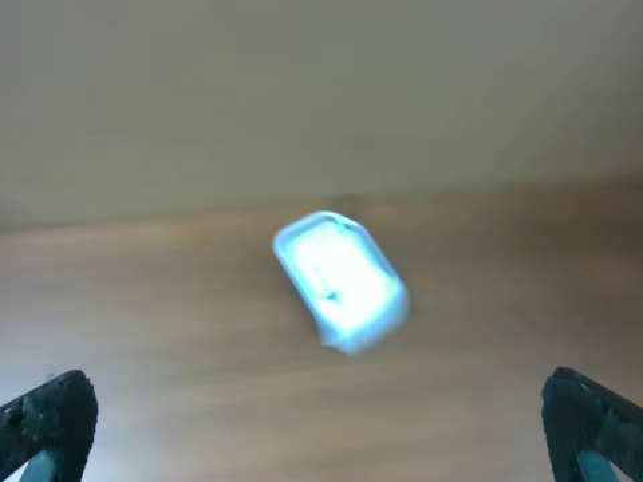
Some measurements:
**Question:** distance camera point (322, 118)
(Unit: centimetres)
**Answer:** 49.7 centimeters

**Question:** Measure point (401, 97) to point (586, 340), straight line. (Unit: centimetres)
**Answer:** 35.6 centimeters

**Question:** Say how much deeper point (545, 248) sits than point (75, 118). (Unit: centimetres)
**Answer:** 13.8 centimeters

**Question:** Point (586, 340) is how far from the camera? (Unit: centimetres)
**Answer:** 50.4 centimeters

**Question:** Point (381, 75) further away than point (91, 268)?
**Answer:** no

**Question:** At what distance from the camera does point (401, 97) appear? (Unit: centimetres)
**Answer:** 49.2 centimeters

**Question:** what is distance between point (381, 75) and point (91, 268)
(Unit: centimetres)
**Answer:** 42.2 centimeters

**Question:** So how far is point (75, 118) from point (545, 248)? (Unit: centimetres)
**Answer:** 59.6 centimeters

